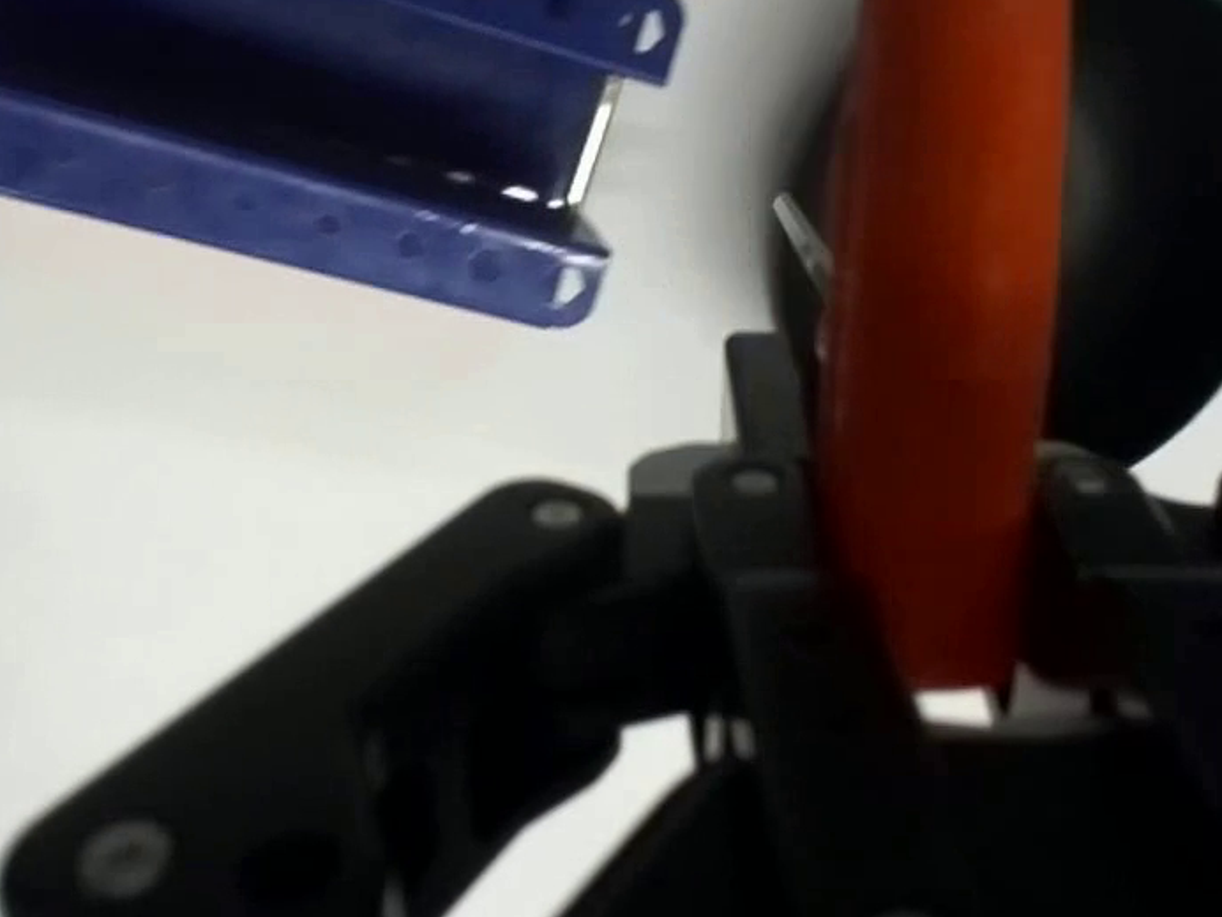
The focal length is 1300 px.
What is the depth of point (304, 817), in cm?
8.4
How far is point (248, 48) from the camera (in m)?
0.380
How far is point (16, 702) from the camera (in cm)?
46.5
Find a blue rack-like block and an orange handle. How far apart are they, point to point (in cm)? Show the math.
Blue rack-like block: at (292, 43), depth ≈ 38.0 cm
Orange handle: at (950, 135), depth ≈ 12.0 cm
Difference in the image plane ≈ 14.9 cm
Depth difference = 38.0 − 12.0 = 26.0 cm
Total distance = √(difference in the image plane² + depth difference²) = √(14.9² + 26.0²) = 30.0 cm
